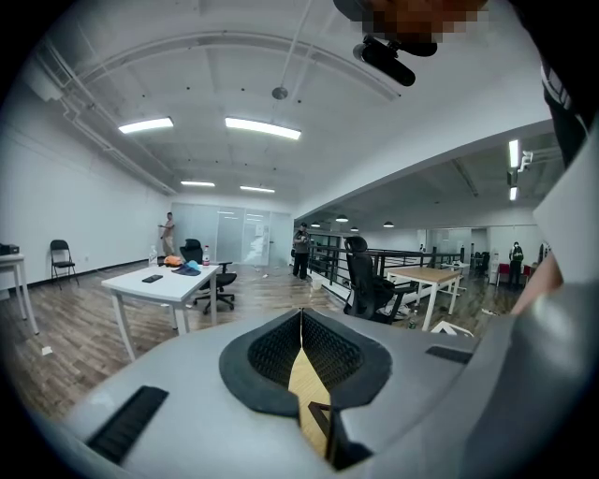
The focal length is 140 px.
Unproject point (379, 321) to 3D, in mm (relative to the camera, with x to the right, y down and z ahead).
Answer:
(724, 751, 1091)

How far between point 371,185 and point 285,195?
4293mm

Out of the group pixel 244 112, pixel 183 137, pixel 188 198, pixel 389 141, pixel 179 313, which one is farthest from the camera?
pixel 188 198

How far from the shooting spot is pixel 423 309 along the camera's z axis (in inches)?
78.14

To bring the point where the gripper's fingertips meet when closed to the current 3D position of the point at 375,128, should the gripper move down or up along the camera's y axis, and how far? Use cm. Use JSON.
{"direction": "up", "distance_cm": 201.3}

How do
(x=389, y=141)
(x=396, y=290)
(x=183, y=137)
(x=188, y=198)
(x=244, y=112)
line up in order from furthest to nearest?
(x=188, y=198)
(x=183, y=137)
(x=244, y=112)
(x=389, y=141)
(x=396, y=290)

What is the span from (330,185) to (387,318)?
316.3 centimetres

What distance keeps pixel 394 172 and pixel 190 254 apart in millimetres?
3248

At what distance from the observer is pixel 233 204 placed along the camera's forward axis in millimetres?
5306

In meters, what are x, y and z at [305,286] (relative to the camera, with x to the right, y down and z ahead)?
(0.126, 1.164, 3.373)

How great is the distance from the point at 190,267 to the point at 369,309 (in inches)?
64.19

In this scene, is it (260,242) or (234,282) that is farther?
(260,242)

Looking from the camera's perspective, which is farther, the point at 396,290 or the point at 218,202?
the point at 218,202

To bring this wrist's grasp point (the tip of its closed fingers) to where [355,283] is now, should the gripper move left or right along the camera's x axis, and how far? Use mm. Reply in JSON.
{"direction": "right", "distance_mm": 583}

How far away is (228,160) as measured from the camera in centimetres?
413.0

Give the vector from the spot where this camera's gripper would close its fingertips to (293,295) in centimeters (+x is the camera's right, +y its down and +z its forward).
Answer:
(-15.3, 109.6, 268.7)

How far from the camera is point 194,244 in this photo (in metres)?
1.966

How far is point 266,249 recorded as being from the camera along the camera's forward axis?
5.748 meters

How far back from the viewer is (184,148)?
3124 mm

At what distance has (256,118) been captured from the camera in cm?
242.4

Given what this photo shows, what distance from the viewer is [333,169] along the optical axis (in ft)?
10.917

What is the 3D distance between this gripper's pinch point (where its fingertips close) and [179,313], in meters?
0.894

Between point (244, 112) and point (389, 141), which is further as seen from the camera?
point (244, 112)

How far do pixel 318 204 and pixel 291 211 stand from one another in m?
2.237

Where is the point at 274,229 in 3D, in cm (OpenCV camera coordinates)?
(-108.5, -41.9, 587.8)

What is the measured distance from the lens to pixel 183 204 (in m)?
4.604

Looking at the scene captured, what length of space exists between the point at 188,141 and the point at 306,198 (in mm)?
4211
